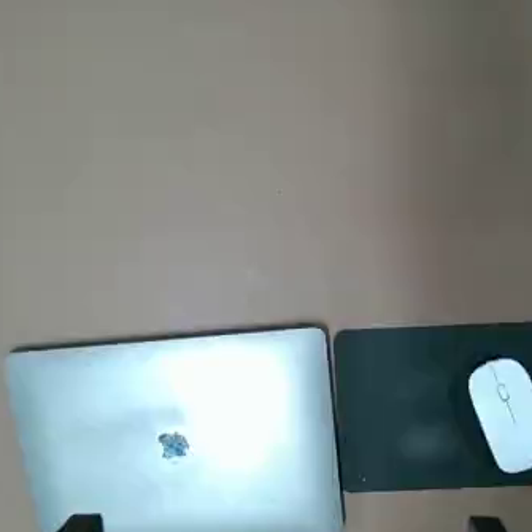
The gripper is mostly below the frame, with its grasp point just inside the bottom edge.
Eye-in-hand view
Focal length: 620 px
**Question:** How much reach is still needed along the approach axis to get level with the white rounded mouse in mm? Answer in JSON.
**Answer:** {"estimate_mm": 400}

**Question:** State the distance between the gripper fingertips and the silver-grey laptop. Measure in mm. Answer in JSON.
**Answer:** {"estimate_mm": 448}

**Question:** how much left or right till im lined up with the white rounded mouse
Measure in mm. Answer in JSON. Use signs: + is right.
**Answer:** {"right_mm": 163}

